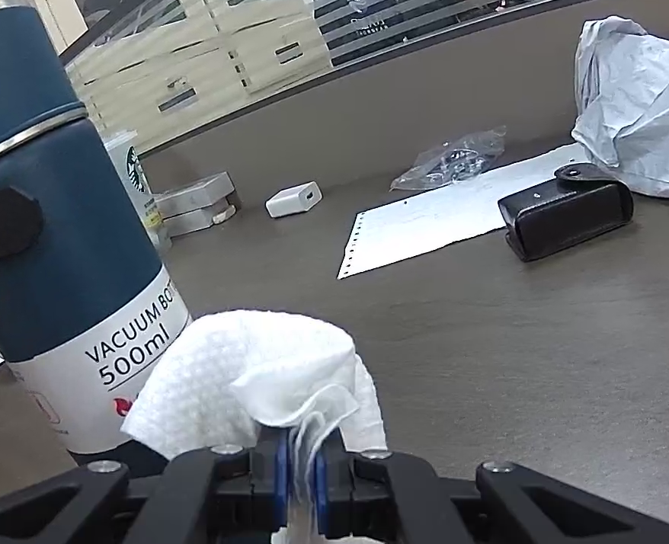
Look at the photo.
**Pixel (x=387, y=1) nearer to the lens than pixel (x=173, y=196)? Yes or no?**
Yes.

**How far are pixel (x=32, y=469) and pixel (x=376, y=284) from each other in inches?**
10.3

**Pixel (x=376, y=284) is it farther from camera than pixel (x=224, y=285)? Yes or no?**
No.

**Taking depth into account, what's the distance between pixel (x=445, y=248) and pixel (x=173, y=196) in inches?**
18.2

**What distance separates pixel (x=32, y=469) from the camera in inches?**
12.6

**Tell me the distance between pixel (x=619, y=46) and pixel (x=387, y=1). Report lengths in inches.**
10.3

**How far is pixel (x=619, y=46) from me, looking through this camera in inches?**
12.9

